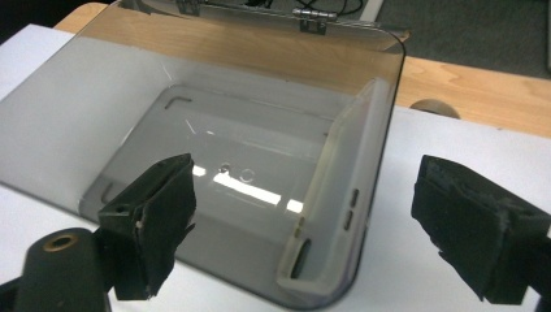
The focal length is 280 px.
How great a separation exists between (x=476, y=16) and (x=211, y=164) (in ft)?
5.165

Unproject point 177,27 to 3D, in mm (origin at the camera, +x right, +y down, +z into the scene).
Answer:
(-87, -114, 252)

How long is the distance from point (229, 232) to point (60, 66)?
0.568 ft

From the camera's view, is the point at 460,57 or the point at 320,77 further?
the point at 460,57

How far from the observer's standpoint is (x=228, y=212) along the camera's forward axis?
23.0 centimetres

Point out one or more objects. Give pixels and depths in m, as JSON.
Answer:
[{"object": "phone case", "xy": [328, 195], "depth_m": 0.229}]

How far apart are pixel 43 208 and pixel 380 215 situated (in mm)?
287

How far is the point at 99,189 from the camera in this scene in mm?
251

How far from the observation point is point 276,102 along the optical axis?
285mm

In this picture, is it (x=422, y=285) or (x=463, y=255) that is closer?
(x=463, y=255)

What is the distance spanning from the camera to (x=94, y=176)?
25.8 cm

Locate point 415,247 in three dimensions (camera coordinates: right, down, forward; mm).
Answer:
(101, 67, 203)

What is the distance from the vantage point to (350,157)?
24.5 cm

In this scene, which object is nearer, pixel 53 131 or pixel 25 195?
pixel 53 131

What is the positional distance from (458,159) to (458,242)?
192 mm

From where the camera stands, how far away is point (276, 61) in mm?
275

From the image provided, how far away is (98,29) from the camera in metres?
0.222

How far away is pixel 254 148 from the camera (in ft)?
0.850
